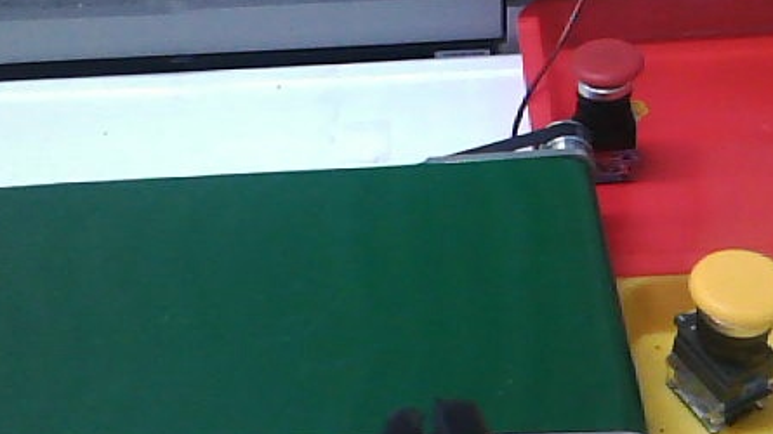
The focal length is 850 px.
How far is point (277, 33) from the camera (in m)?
0.587
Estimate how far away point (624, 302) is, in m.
0.398
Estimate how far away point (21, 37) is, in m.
0.588
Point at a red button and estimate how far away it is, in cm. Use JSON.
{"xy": [608, 61], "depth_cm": 43.9}
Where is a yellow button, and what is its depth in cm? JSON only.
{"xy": [735, 285], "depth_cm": 32.7}
